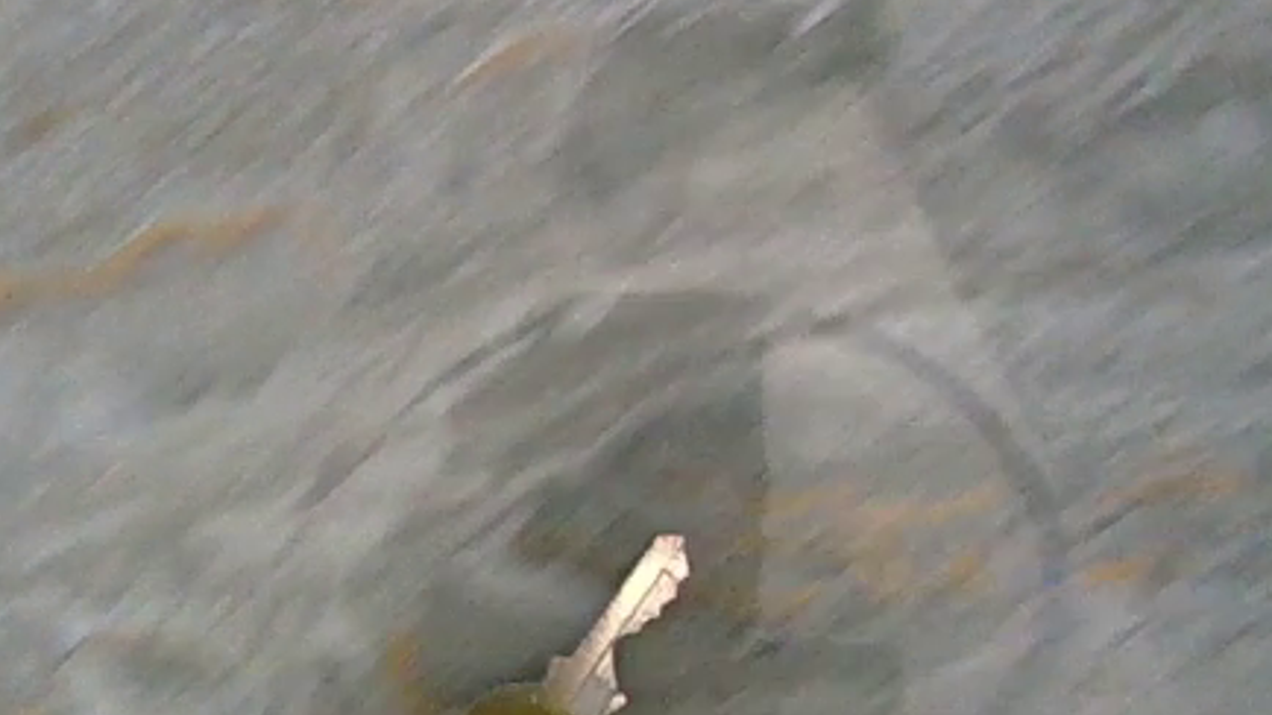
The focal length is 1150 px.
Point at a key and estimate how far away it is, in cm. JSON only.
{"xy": [581, 678], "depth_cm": 10.1}
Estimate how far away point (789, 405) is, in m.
0.102
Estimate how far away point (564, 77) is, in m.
0.105
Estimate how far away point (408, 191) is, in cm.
10.6
